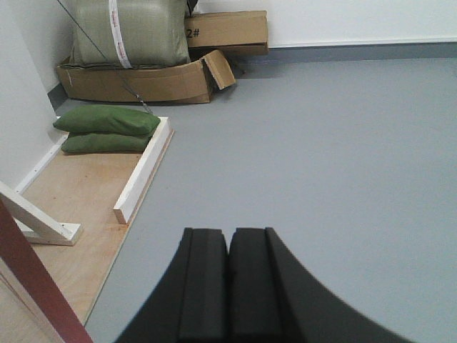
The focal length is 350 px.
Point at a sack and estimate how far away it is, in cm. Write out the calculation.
Location: (136, 32)
Edge pixels: (73, 33), (184, 33)
Size in pixels = 184 - 73 = 111 px
Actual size: about 59.1 cm
Depth = focal length * actual size / size in pixels = 350 * 59.1 / 111 = 186.4 cm
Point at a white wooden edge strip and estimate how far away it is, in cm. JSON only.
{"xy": [124, 207], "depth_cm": 134.4}
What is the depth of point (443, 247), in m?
1.171
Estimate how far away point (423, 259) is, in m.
1.143
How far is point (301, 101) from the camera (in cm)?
202.8
